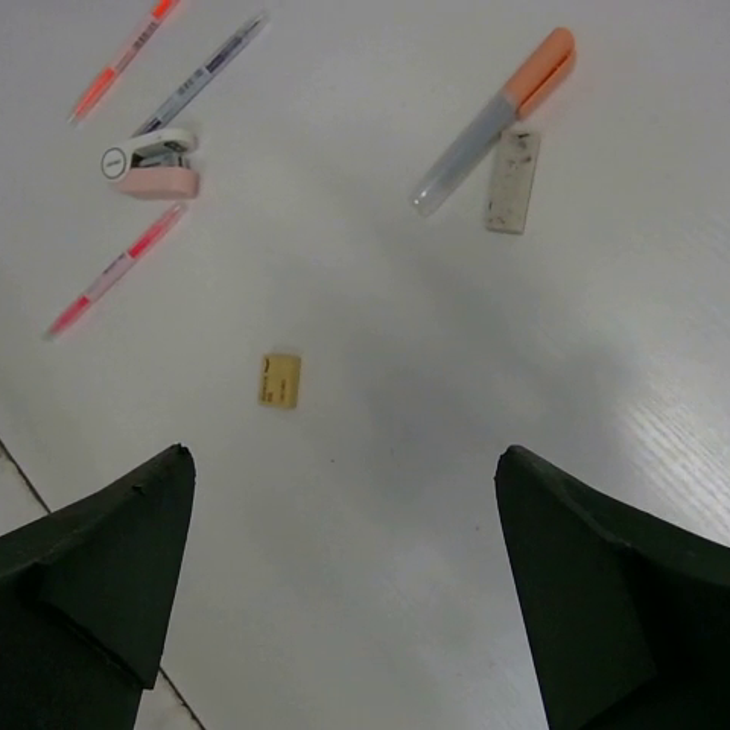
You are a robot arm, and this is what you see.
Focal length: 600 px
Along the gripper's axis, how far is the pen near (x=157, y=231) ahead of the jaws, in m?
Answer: 0.266
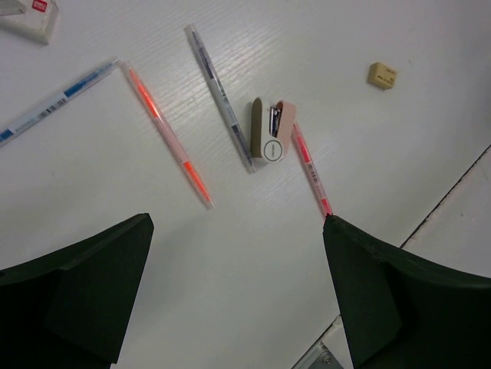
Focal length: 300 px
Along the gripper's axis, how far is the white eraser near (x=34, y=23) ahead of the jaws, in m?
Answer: 0.154
